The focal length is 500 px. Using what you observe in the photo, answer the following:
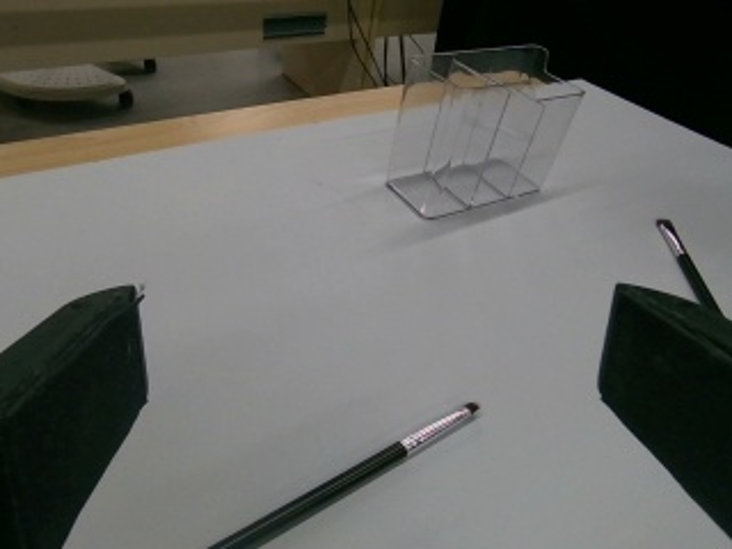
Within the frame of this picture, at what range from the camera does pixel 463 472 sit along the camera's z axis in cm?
22.9

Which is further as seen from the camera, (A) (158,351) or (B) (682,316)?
(A) (158,351)

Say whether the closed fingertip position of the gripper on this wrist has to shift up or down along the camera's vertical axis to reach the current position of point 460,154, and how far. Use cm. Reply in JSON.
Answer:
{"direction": "up", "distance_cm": 9.0}

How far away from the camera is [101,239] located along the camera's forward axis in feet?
1.016

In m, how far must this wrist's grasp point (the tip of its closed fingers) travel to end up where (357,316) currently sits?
0.180

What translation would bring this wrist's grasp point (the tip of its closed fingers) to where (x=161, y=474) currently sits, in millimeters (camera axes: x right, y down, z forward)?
(-87, 78, 90)

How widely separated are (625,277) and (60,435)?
14.60 inches

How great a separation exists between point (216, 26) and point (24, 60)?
1.662ft

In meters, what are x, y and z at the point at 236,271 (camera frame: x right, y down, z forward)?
(-0.082, -0.002, 0.307)

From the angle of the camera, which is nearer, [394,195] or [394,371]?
[394,371]

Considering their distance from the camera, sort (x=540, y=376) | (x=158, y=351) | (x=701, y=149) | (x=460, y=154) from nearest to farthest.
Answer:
1. (x=158, y=351)
2. (x=540, y=376)
3. (x=460, y=154)
4. (x=701, y=149)

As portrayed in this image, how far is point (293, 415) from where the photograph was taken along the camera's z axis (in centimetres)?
23.7

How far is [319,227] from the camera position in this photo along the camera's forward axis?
352 mm

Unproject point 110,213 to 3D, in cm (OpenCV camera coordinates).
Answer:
(-17.8, -4.2, 33.1)

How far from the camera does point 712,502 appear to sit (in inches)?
2.92

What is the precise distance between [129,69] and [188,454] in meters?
2.201

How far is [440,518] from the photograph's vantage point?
0.212 meters

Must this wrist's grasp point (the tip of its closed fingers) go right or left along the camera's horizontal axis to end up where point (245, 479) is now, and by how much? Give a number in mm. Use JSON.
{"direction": "left", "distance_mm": 51}

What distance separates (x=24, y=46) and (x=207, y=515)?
1.380m

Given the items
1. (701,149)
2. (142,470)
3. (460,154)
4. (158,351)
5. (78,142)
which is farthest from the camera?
(701,149)

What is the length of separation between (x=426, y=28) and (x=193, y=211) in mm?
1570

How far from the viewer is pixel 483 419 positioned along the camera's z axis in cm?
25.3

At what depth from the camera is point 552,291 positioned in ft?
1.106

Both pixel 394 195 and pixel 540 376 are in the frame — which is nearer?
pixel 540 376

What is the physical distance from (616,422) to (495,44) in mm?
1355

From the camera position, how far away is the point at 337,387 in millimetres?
254

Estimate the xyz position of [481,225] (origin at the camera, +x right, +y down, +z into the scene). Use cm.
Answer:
(8.6, -3.7, 38.4)
